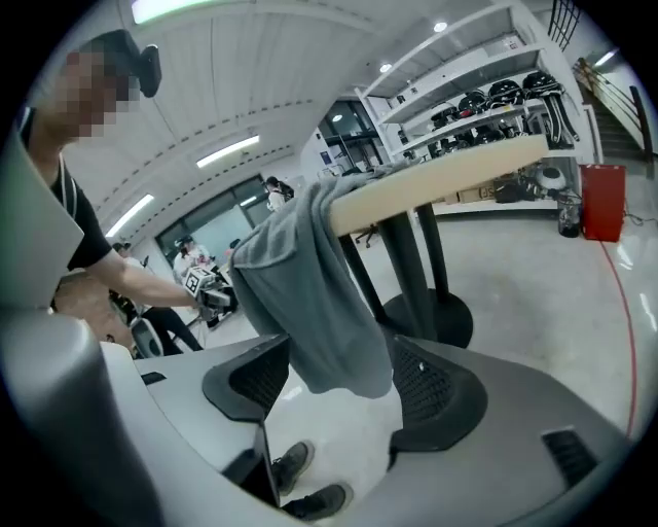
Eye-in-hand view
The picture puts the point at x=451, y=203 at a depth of 1.192 m.
